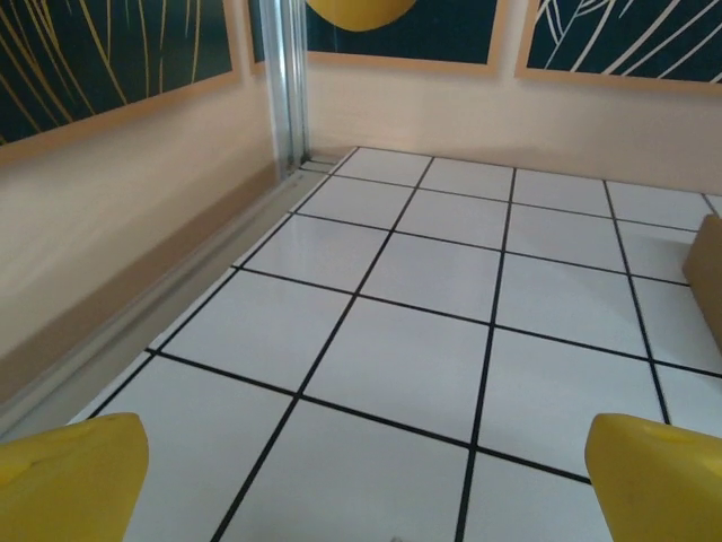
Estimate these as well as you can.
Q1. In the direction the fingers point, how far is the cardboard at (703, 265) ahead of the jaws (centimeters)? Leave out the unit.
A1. 23.3

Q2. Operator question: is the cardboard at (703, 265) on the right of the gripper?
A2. yes

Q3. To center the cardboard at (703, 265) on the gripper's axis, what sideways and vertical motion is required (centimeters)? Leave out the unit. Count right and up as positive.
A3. 25.7, -7.0

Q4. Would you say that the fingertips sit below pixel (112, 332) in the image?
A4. yes

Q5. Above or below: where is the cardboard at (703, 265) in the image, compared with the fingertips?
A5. above

